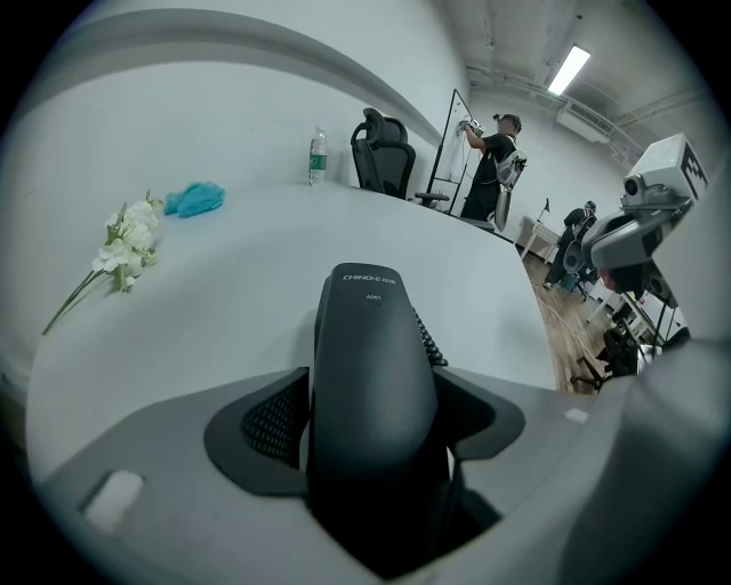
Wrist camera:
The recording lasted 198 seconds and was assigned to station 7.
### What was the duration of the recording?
198 seconds.

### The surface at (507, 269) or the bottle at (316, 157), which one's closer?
the surface at (507, 269)

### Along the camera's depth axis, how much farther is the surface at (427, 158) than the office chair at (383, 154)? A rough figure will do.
around 1278 millimetres

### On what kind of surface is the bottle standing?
A white tabletop.

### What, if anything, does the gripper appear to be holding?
The gripper does not appear to be holding anything.

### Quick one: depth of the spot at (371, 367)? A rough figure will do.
around 81 millimetres

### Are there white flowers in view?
Yes, there are white flowers in view.

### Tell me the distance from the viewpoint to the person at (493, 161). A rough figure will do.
around 1199 millimetres

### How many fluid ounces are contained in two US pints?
Two US pints contain 32 US fluid ounces.

